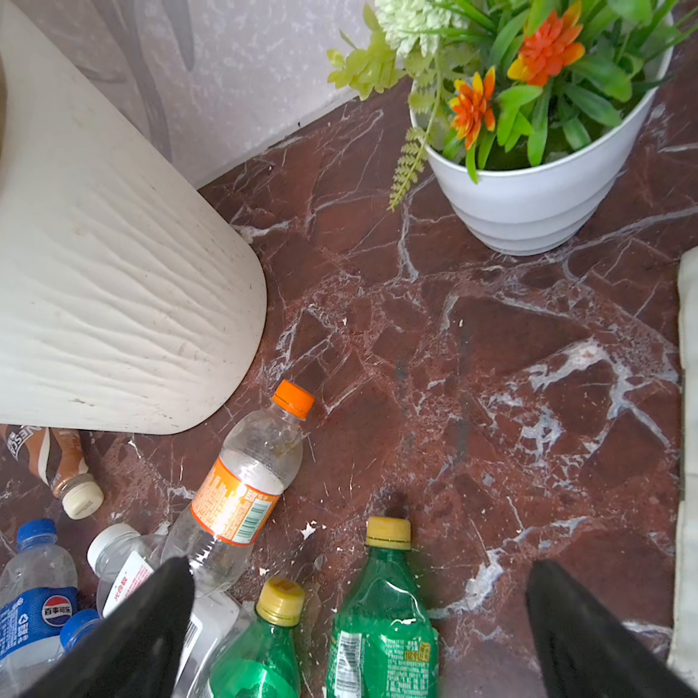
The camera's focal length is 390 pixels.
Between the Pepsi bottle @ (33, 609) and the pot @ (535, 193), which sits farther from the robot's fingertips?
The Pepsi bottle
hey, quick one: which side does the orange-label bottle @ (237, 488) need to scoot toward to be centred horizontally in the picture?
Right
Can you tell me whether moving the gripper 2 inches forward would bring its fingertips beyond the orange-label bottle @ (237, 488)?
Nope
The orange-label bottle @ (237, 488) doesn't move. Which direction in the frame, up or down, does the Pepsi bottle @ (33, 609) have to travel to reach it?
Up
